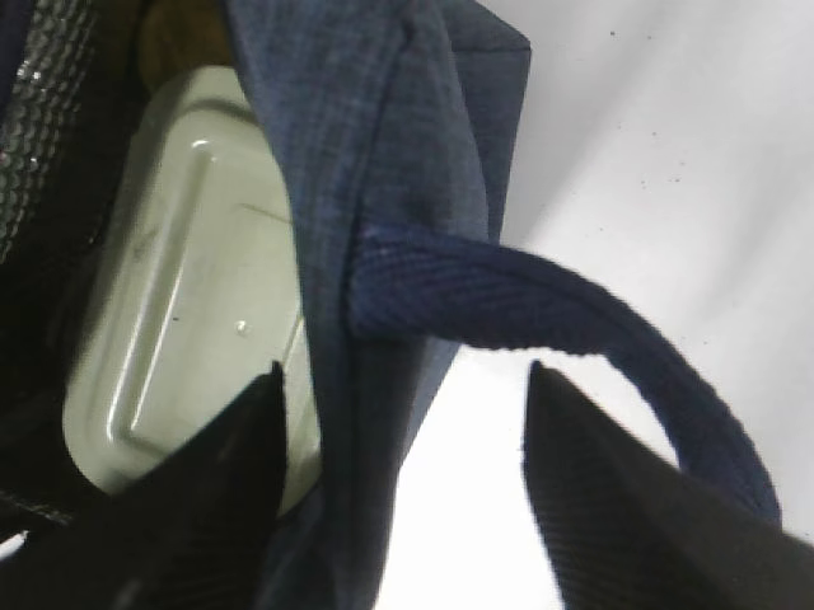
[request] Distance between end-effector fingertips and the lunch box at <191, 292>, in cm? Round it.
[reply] 10
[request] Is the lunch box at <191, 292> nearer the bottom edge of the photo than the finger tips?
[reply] no
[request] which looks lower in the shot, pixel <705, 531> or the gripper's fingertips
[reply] pixel <705, 531>
